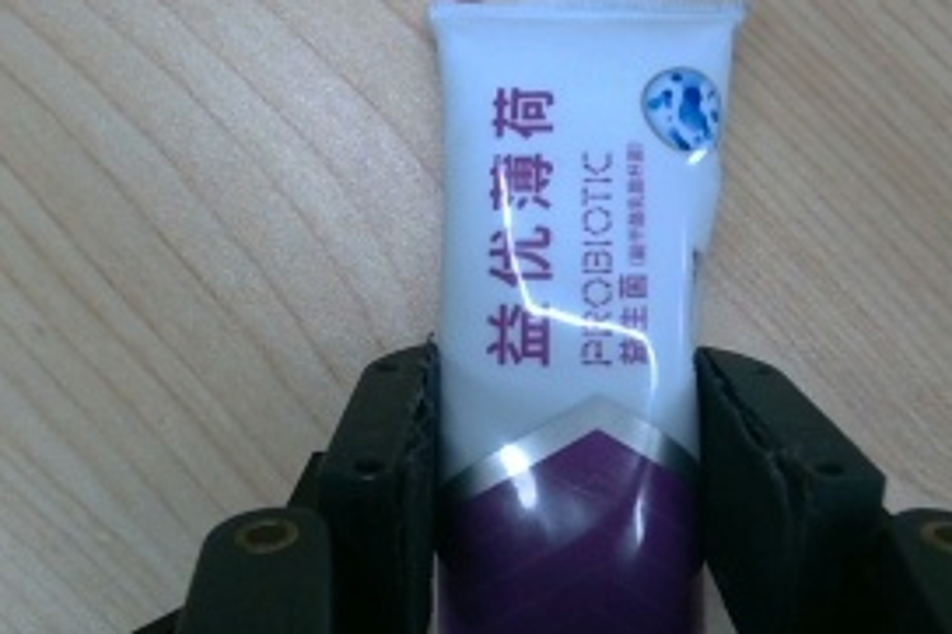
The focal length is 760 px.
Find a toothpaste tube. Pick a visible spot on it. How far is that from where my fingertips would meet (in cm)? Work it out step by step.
Where the fingertips would meet: pixel (562, 418), depth ≈ 11.2 cm
Toothpaste tube: pixel (582, 78), depth ≈ 8.8 cm
Ahead = object depth − fingertip depth = 8.8 − 11.2 = -2.4 cm
Right of the fingertips ≈ 0.1 cm
Down from the fingertips ≈ -4.1 cm
Total distance = √(ahead² + right² + down²) = √((-2.4)² + 0.1² + (-4.1)²) = 4.8 cm
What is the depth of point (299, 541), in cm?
6.8
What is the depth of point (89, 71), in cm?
11.7
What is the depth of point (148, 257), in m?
0.113
